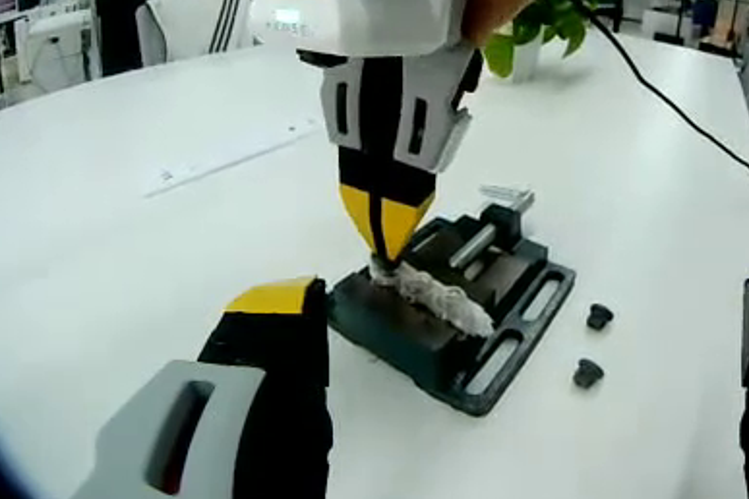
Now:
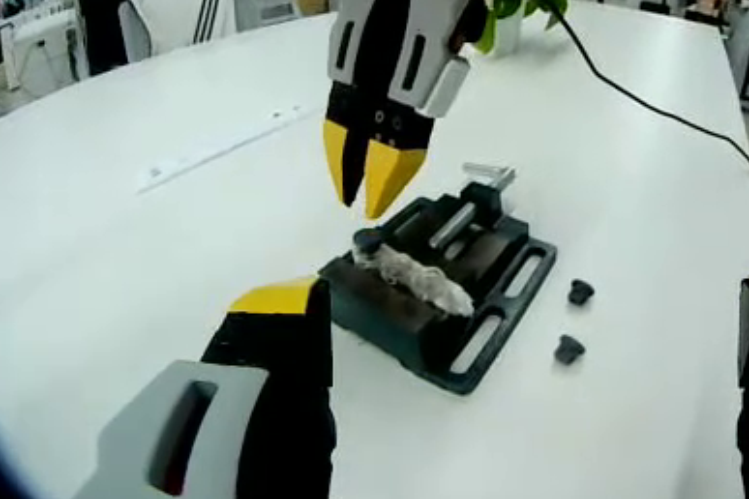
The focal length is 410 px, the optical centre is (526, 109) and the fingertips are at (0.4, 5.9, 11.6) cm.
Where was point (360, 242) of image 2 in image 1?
[379, 258]
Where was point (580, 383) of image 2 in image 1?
[597, 405]
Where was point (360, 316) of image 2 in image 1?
[374, 332]
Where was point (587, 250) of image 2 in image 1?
[605, 275]
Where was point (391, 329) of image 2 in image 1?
[408, 348]
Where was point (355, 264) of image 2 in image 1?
[372, 280]
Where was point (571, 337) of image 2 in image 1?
[591, 361]
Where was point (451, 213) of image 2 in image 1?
[471, 235]
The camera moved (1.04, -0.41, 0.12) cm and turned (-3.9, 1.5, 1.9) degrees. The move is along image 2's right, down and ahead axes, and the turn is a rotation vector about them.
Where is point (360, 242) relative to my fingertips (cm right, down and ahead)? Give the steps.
In image 1: (379, 258)
Lens distortion: too large to triangulate
Estimated depth ~ 22.4 cm
Right of the camera ~ -10.0 cm
Down from the camera ~ 8.0 cm
From the fingertips = (right, down, depth) - fingertips = (-10.0, 8.0, 22.4) - (0.4, 5.9, 11.6) = (-10.4, 2.1, 10.8) cm
If I closed now, would that point be between the fingertips? no
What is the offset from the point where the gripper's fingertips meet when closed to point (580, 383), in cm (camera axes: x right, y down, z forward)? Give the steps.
In image 1: (597, 405)
Lens distortion: too large to triangulate
Estimated depth ~ 21.1 cm
Right of the camera ~ 3.4 cm
Down from the camera ~ 17.0 cm
From the fingertips = (right, down, depth) - fingertips = (3.4, 17.0, 21.1) - (0.4, 5.9, 11.6) = (3.0, 11.1, 9.5) cm
If I closed now, would that point be between the fingertips? no
